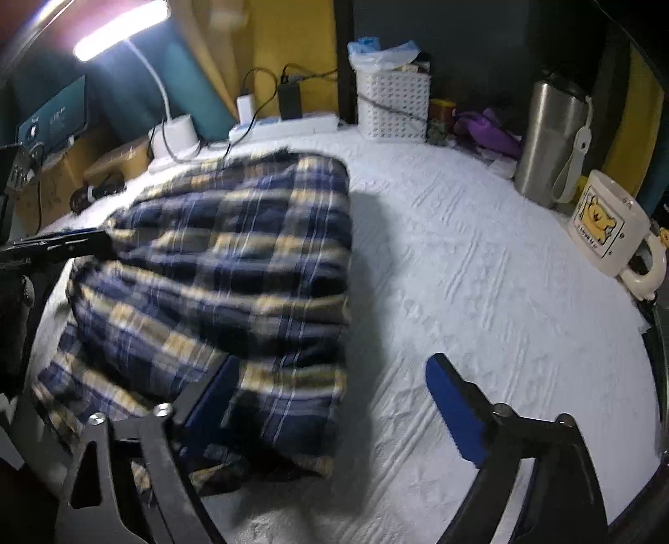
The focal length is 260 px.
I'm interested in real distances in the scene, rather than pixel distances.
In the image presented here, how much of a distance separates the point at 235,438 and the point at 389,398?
80mm

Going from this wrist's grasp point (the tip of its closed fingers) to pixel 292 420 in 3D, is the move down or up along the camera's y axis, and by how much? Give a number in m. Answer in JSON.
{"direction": "down", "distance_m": 0.021}

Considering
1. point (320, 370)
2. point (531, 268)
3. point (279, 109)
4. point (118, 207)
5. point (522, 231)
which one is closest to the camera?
point (320, 370)

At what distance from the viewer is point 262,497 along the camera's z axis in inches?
3.68

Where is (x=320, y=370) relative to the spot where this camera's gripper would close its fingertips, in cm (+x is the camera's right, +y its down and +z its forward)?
(-0.7, 0.3, -1.0)

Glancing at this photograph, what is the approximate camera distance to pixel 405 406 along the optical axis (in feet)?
0.40

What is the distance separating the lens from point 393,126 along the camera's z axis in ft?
1.03

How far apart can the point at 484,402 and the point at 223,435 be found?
109 mm

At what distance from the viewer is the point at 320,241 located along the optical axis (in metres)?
0.16

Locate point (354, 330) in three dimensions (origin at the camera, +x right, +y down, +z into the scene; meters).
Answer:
(0.013, 0.026, 0.152)

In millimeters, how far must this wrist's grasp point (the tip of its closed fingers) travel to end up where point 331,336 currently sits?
12

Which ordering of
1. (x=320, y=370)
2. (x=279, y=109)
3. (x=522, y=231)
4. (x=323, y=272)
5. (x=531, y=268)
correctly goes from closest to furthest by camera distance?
(x=320, y=370), (x=323, y=272), (x=531, y=268), (x=522, y=231), (x=279, y=109)

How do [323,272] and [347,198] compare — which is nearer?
[323,272]

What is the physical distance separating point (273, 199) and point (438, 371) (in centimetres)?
14.6

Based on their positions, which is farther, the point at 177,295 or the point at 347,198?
the point at 347,198

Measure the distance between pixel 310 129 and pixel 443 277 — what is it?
0.35m

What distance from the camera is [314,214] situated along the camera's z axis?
16.5 centimetres

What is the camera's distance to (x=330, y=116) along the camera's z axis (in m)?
0.37

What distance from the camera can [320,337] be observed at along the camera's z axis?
0.408 ft

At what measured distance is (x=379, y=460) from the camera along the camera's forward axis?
10.5cm

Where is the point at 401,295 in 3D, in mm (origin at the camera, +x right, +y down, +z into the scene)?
(46, 5, 166)

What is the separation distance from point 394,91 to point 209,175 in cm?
27.0

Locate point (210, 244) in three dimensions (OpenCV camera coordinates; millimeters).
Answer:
(-81, -29, 156)

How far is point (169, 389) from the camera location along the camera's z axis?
10.3cm

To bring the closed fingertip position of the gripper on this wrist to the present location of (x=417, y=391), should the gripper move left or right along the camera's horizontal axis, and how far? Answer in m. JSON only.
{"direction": "right", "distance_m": 0.045}

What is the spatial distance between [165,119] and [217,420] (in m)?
0.54

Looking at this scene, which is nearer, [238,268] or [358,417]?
[358,417]
